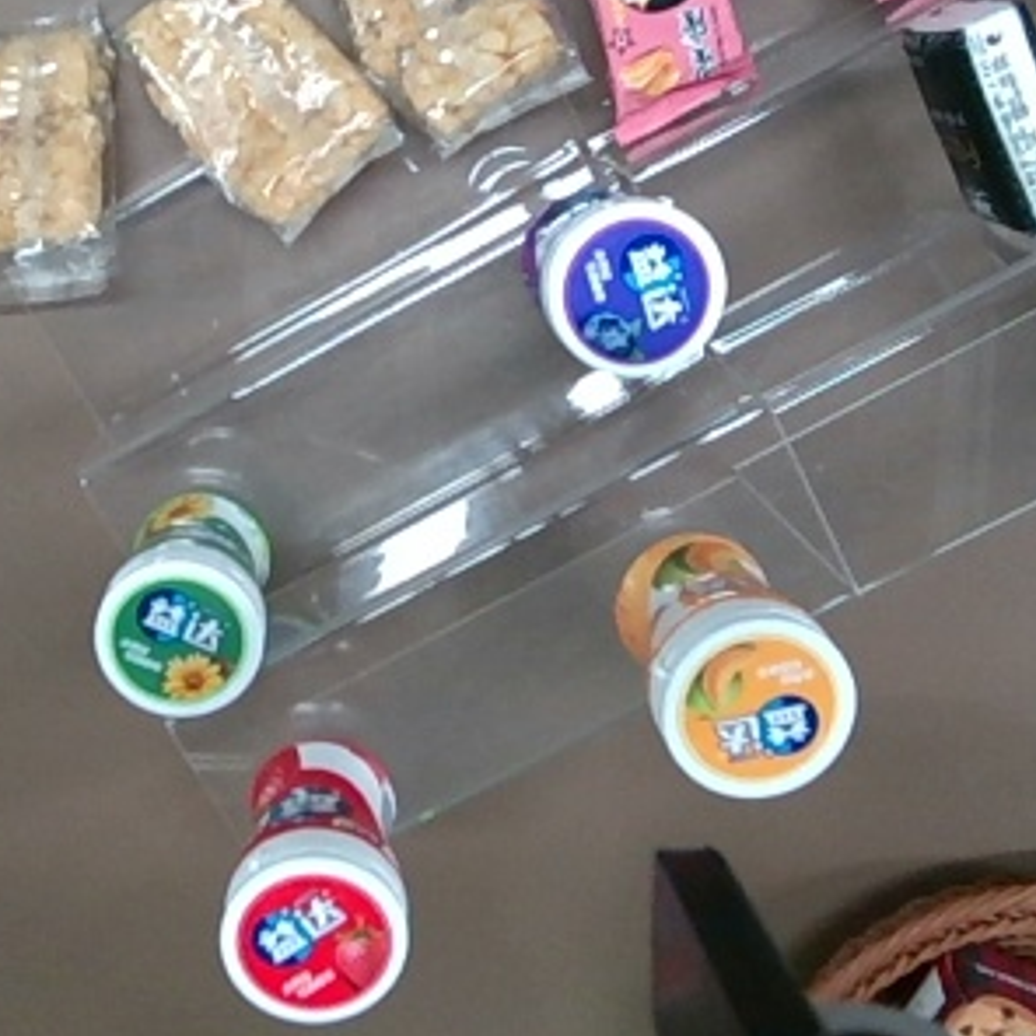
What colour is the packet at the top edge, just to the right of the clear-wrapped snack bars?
Pink
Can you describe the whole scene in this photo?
Four small round-lidded containers with matching branding, in purple, green, orange and red, stand on and around a clear plastic holder on a brownish-grey surface. Clear-wrapped snack bars, a pink packet and a black package lie along the top. Part of a woven basket and a dark object show at the bottom right.
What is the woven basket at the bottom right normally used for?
It is used for holding or carrying things.
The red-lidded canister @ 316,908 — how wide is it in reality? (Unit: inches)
Around 2 inches
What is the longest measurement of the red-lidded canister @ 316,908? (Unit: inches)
Around 4 inches
